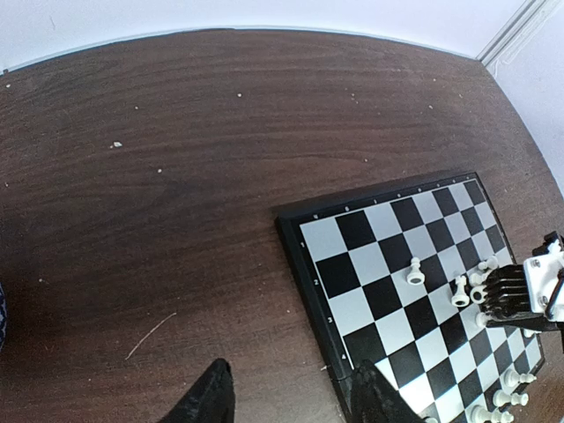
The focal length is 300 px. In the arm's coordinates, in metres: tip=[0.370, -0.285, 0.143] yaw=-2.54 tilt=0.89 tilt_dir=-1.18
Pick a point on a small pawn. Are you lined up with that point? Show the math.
Small pawn: at (461, 300)
Where the gripper would land if lowered vertically: (250, 359)
Offset right in the picture ≈ 0.199 m
Offset up in the picture ≈ 0.045 m
Picture right, in the arm's axes = (cos(yaw), sin(yaw)) = (cos(-2.54), sin(-2.54)) = (-0.824, -0.566)
Picture up, in the arm's axes = (-sin(yaw), cos(yaw)) = (0.566, -0.824)
Move = offset right × picture right + offset up × picture up = 0.199 × (-0.824, -0.566) + 0.045 × (0.566, -0.824) = (-0.139, -0.150) m
Target = tip + move = (0.370, -0.285) + (-0.139, -0.150) = (0.231, -0.435) m
Length of the move = √((-0.139)² + (-0.150)²) = 0.205 m
Lined up (within 0.02 m)? 0.205 ≥ 0.02, so no
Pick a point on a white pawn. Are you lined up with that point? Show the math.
White pawn: at (416, 278)
Where the gripper would land if lowered vertically: (250, 359)
Offset right in the picture ≈ 0.136 m
Offset up in the picture ≈ 0.064 m
Picture right, in the arm's axes = (cos(yaw), sin(yaw)) = (cos(-2.54), sin(-2.54)) = (-0.824, -0.566)
Picture up, in the arm's axes = (-sin(yaw), cos(yaw)) = (0.566, -0.824)
Move = offset right × picture right + offset up × picture up = 0.136 × (-0.824, -0.566) + 0.064 × (0.566, -0.824) = (-0.076, -0.130) m
Target = tip + move = (0.370, -0.285) + (-0.076, -0.130) = (0.294, -0.415) m
Length of the move = √((-0.076)² + (-0.130)²) = 0.151 m
Lined up (within 0.02 m)? 0.151 ≥ 0.02, so no
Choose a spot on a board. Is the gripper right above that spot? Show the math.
Board: at (351, 244)
Where the gripper would land if lowered vertically: (250, 359)
Offset right in the picture ≈ 0.080 m
Offset up in the picture ≈ 0.095 m
Picture right, in the arm's axes = (cos(yaw), sin(yaw)) = (cos(-2.54), sin(-2.54)) = (-0.824, -0.566)
Picture up, in the arm's axes = (-sin(yaw), cos(yaw)) = (0.566, -0.824)
Move = offset right × picture right + offset up × picture up = 0.080 × (-0.824, -0.566) + 0.095 × (0.566, -0.824) = (-0.012, -0.124) m
Target = tip + move = (0.370, -0.285) + (-0.012, -0.124) = (0.358, -0.409) m
Length of the move = √((-0.012)² + (-0.124)²) = 0.125 m
Lined up (within 0.02 m)? 0.125 ≥ 0.02, so no
